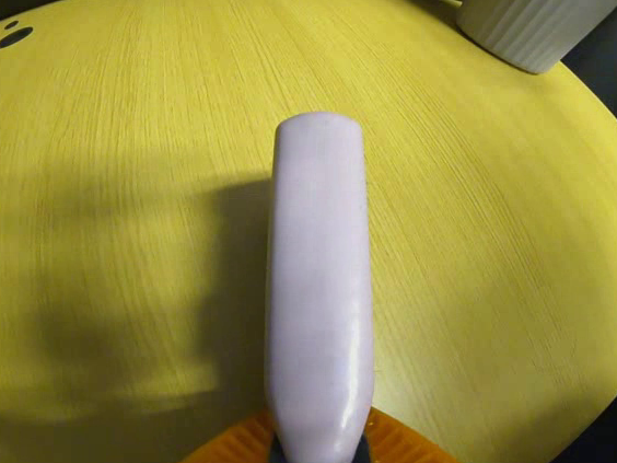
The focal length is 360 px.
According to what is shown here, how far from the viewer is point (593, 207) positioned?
295 mm

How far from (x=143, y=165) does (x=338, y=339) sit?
18.3 centimetres

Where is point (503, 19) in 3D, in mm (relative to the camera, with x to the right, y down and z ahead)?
(266, -341, 343)

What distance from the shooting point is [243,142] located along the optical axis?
23.2 centimetres

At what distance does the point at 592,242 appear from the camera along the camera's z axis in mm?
270

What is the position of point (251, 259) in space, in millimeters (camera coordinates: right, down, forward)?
(-33, 18, 197)

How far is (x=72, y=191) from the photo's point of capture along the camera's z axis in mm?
192

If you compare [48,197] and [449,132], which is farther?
[449,132]

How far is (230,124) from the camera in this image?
238mm

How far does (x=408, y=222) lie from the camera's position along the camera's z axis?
0.231m

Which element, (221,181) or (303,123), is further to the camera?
(221,181)

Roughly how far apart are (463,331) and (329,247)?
0.478 feet

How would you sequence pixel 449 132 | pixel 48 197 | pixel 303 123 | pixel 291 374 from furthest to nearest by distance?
pixel 449 132, pixel 48 197, pixel 303 123, pixel 291 374

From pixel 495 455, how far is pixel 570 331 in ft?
0.435

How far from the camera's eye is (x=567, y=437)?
0.176m

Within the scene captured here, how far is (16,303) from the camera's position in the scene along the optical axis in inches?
6.03

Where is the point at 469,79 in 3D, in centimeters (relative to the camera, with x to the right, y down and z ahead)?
(18.5, -20.4, 34.1)

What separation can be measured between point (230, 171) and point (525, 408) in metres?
0.280

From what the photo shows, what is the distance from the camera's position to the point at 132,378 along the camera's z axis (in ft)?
0.504

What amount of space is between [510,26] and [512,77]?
89 mm

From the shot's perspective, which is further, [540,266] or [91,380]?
[540,266]

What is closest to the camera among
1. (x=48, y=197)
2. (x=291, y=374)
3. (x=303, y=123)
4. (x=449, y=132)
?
(x=291, y=374)

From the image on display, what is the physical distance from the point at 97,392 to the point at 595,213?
0.473 m
